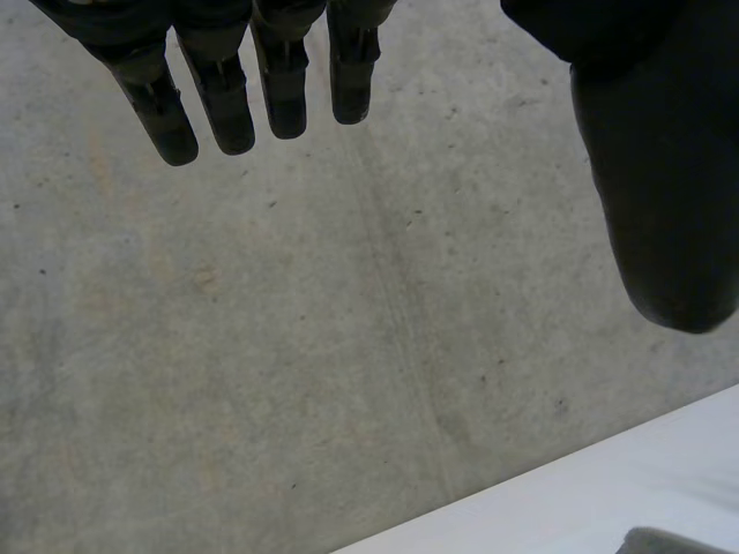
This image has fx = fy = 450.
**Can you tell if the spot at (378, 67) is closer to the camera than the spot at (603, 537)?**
Nope

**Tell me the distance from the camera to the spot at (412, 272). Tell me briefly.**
The spot at (412, 272) lies at roughly 687mm from the camera.

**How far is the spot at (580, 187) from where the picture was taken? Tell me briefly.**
The camera depth at the spot at (580, 187) is 765mm.

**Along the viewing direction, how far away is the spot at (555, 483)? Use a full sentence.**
The distance from the camera to the spot at (555, 483) is 625mm.

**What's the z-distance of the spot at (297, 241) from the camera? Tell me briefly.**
The spot at (297, 241) appears at a camera distance of 658mm.

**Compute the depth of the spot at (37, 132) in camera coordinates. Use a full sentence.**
The range from the camera to the spot at (37, 132) is 605mm.

